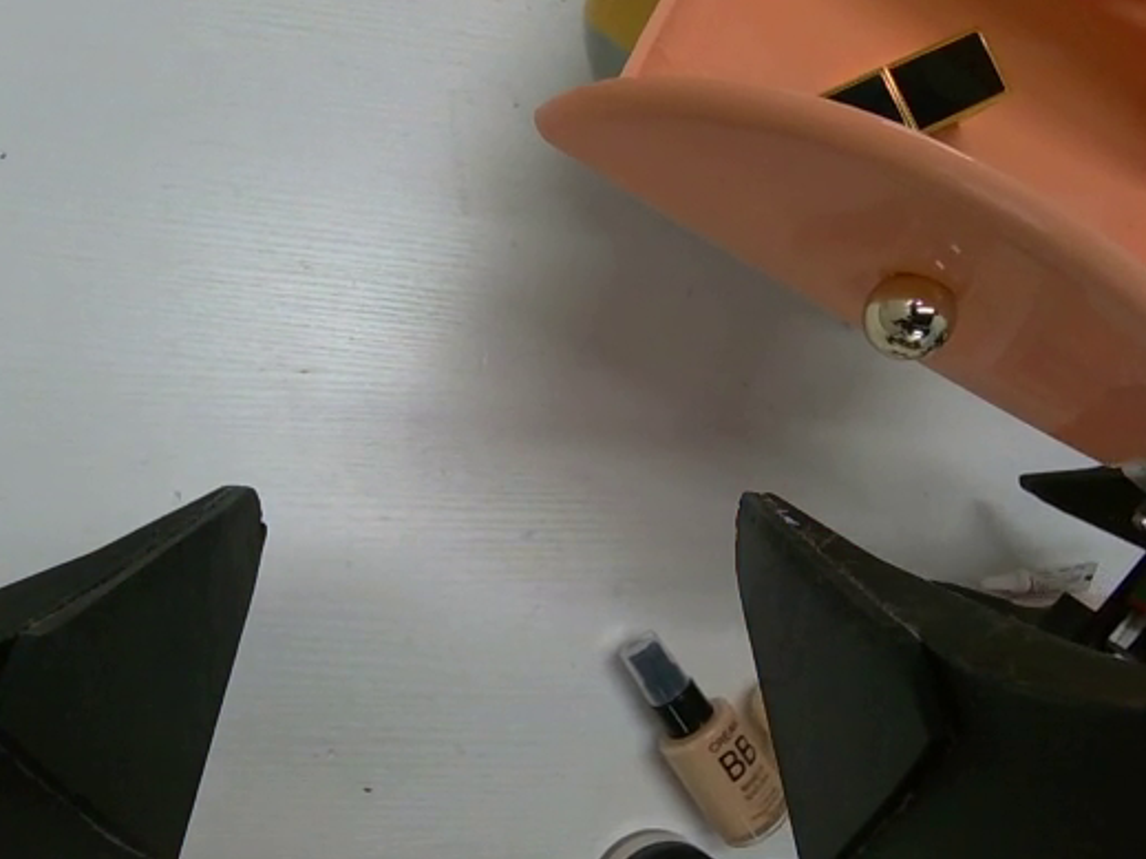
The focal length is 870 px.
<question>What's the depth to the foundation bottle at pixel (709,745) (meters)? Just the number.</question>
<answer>0.365</answer>
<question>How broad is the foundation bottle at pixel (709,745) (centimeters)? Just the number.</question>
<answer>3.8</answer>
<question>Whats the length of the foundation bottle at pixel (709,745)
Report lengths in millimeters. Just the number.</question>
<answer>97</answer>
